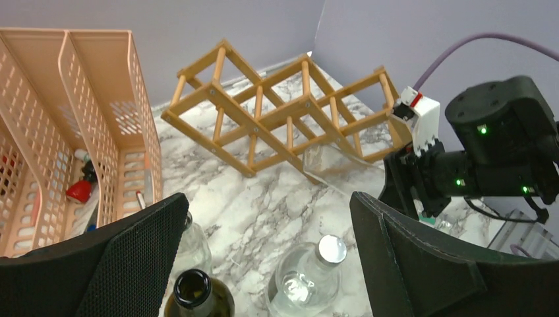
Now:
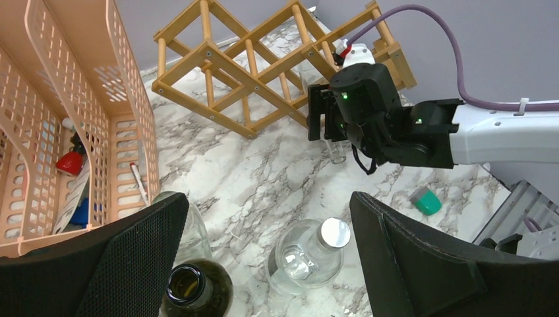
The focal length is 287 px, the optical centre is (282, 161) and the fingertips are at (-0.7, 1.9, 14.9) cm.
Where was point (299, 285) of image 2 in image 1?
[299, 308]
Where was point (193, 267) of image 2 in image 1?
[200, 272]
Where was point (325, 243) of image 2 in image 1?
[324, 259]
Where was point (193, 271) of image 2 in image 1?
[200, 275]
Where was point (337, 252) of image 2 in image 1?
[336, 273]
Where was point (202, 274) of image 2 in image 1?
[208, 279]
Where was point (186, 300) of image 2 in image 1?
[192, 302]
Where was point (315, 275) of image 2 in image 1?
[315, 297]
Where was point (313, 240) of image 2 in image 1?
[311, 259]
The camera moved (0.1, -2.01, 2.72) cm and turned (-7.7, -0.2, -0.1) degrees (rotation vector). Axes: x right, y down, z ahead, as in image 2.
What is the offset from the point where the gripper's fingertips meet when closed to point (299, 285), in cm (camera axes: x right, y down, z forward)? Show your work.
Match in image 1: (299, 308)
Lens distortion: small
Corrected for the turn = (299, 308) rotated by (7.7, 0.2, 0.1) degrees = (299, 262)
Disparity in y = 262 - 285 = -23 px
Pixels from centre = 262 - 161 = 101 px
Depth = (focal length · move down - pixels from centre · move ahead) / disparity = (287 · (-2.01) - 101 · 2.72) / (-23) = (-576.87 - 274.72) / (-23) = -851.59 / (-23) = 37.0 cm
Right of the camera = (x - centre x) · depth / focal length = (299 - 282) · 37.0 / 287 = 2.2 cm
Down from the camera = (y - centre y) · depth / focal length = (285 - 161) · 37.0 / 287 = 16.0 cm
Offset = (right, down, depth) - fingertips = (2.2, 16.0, 37.0) - (-0.7, 1.9, 14.9) = (2.9, 14.1, 22.1) cm
Between the fingers? no
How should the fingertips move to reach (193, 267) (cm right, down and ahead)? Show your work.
Match in image 1: (200, 272)
Lens distortion: small
Corrected for the turn = (200, 272) rotated by (7.7, 0.2, 0.1) degrees = (204, 229)
Disparity in y = 229 - 267 = -38 px
Pixels from centre = 229 - 161 = 68 px
Depth = (focal length · move down - pixels from centre · move ahead) / disparity = (287 · (-2.01) - 68 · 2.72) / (-38) = (-576.87 - 184.96) / (-38) = -761.83 / (-38) = 20.0 cm
Right of the camera = (x - centre x) · depth / focal length = (193 - 282) · 20.0 / 287 = -6.2 cm
Down from the camera = (y - centre y) · depth / focal length = (267 - 161) · 20.0 / 287 = 7.4 cm
Offset = (right, down, depth) - fingertips = (-6.2, 7.4, 20.0) - (-0.7, 1.9, 14.9) = (-5.5, 5.5, 5.1) cm
Between the fingers? no
